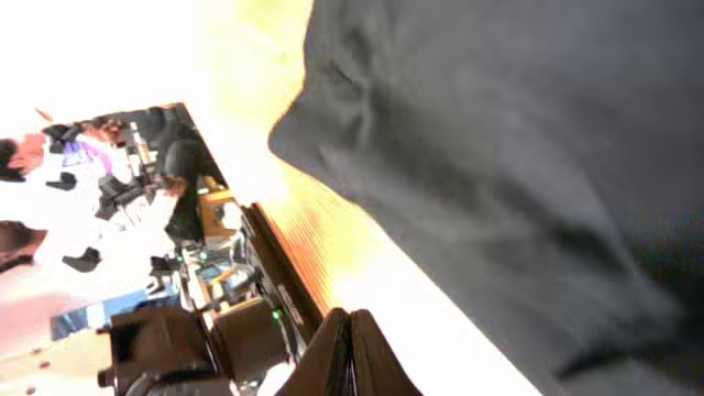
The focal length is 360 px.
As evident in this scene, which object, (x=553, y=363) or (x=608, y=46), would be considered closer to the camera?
(x=608, y=46)

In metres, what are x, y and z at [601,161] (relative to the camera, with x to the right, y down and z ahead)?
(0.078, -0.011, 0.110)

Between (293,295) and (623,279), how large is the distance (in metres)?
0.282

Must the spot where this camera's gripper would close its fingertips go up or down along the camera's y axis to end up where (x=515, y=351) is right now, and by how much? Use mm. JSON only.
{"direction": "down", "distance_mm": 30}

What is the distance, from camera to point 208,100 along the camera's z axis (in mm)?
527

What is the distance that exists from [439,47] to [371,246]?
129 mm

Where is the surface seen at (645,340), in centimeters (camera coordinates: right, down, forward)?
(9.2, 4.5, 11.0)

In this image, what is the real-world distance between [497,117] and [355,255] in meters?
0.148

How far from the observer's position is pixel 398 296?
0.721 feet

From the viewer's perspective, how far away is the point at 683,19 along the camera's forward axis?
8.8 cm

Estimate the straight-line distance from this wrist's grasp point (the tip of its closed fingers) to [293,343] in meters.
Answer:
0.256

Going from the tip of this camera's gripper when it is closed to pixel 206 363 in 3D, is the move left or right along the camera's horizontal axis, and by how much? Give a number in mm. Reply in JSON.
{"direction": "left", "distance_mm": 111}

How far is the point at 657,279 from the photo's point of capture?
0.104 meters

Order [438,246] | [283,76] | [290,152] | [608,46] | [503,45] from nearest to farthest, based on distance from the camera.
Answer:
[608,46]
[503,45]
[438,246]
[290,152]
[283,76]

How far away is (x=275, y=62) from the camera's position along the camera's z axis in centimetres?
29.5

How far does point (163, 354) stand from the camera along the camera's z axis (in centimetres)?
25.8

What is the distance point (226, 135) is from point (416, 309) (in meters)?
0.376

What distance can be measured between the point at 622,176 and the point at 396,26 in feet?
0.378

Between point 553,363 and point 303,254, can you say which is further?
point 303,254

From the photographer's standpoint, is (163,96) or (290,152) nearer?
(290,152)

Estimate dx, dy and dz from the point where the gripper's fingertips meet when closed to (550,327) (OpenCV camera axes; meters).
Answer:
(0.077, 0.015, 0.039)

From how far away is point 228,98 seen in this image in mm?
435

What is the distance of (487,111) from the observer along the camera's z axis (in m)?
0.139

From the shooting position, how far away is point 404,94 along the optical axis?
0.578 feet

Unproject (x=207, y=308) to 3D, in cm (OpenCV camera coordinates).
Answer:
(-12.9, 10.3, 32.5)

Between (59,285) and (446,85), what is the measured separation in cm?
407.2

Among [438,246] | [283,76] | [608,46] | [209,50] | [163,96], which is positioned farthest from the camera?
[163,96]
